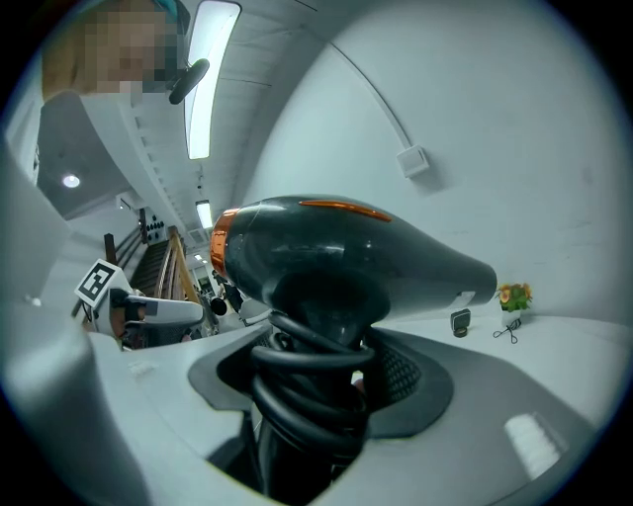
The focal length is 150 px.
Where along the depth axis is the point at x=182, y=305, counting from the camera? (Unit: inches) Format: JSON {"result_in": 5.7}
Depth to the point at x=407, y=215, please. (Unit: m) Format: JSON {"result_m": 0.501}
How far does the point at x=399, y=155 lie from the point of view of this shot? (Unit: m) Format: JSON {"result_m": 0.422}
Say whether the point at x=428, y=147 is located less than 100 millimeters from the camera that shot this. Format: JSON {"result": false}
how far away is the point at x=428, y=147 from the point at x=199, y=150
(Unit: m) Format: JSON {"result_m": 1.549}
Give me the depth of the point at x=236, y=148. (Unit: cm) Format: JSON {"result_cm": 150.1}
